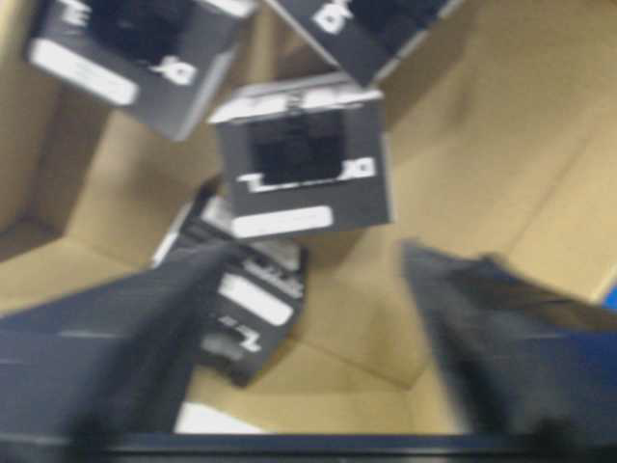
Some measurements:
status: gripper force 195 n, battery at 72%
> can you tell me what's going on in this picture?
a blurry gripper is reaching down into a cardboard box with several dark grey, flat items with white markings inside.
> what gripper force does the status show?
the gripper force is 195 n.
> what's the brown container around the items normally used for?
storing or shipping things
> I need to know which is nearer the camera, the cardboard box at column 462, row 144 or the point at column 316, row 32. Answer in JSON.
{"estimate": "point at column 316, row 32"}
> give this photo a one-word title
unpacking
